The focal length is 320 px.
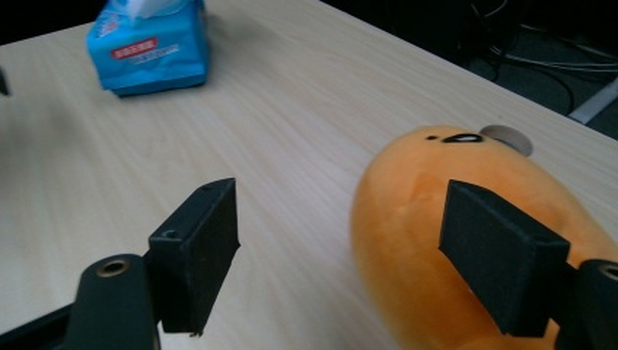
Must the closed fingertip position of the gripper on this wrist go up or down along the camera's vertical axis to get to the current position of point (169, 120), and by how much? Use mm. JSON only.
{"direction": "up", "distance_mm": 64}

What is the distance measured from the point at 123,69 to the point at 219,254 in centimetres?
33.1

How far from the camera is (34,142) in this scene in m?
0.31

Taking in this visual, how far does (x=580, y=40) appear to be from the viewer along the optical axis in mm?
1750

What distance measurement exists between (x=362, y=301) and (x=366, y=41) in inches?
14.03

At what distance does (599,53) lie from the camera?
5.449 feet

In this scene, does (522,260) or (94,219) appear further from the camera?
(94,219)

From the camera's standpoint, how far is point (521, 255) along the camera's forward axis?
6.5 centimetres

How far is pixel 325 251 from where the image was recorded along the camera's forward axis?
0.762 ft

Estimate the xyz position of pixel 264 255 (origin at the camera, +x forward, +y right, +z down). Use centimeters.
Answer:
(23.0, -3.2, 5.9)

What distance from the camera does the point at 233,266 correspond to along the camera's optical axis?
8.87 inches

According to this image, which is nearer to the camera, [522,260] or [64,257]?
[522,260]

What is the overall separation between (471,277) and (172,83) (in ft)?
1.18

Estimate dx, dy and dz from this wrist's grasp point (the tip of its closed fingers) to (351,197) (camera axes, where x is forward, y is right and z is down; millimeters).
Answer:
(152, 27, 12)

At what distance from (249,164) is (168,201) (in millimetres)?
76

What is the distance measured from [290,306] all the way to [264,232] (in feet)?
0.20

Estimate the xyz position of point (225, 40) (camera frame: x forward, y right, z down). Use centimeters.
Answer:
(44.3, -11.7, -18.9)

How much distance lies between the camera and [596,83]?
5.058ft

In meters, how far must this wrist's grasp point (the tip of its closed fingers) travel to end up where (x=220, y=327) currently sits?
0.14

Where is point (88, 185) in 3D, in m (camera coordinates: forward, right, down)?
(0.274, -0.192, 0.010)

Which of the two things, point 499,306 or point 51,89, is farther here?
point 51,89

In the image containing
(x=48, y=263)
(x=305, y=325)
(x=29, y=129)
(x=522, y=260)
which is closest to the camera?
(x=522, y=260)

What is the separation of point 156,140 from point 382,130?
0.22 metres

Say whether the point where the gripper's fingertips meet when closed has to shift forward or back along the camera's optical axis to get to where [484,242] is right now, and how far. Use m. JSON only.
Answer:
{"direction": "back", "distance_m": 0.036}

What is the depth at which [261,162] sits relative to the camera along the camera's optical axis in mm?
291

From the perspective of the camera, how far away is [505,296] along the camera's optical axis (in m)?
0.07

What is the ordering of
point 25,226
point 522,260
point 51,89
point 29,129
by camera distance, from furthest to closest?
point 51,89
point 29,129
point 25,226
point 522,260
